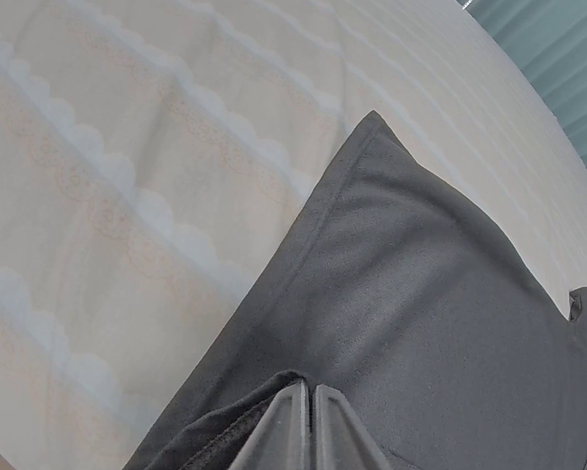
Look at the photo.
pixel (173, 20) distance from lens ... 193 millimetres.
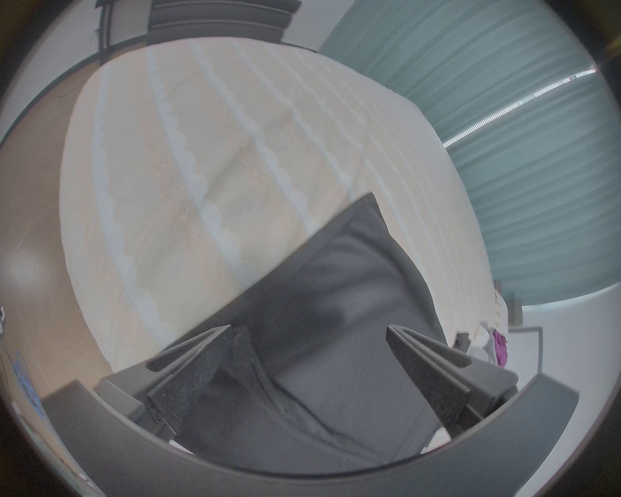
pixel (174, 184) distance from lens ... 108 millimetres.
